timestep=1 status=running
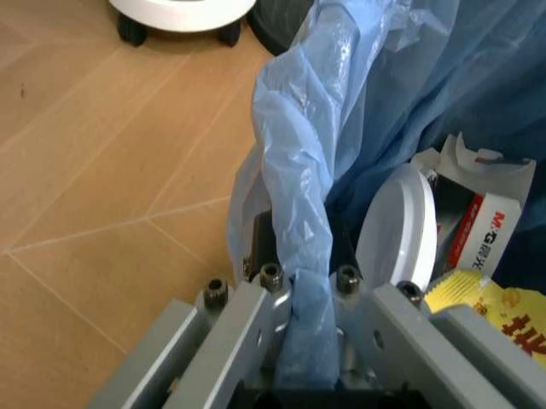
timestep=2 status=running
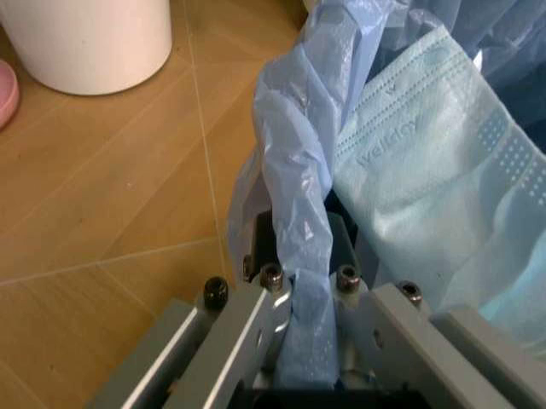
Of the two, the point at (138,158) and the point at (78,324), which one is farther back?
The point at (138,158).

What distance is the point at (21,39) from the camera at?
54.3 cm.

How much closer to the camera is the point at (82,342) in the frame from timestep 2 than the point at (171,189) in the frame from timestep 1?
10.7 cm.

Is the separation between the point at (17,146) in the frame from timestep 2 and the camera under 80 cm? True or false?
True.

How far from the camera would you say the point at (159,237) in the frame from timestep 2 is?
49.0 cm.

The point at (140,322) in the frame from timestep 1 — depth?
40.8 cm.

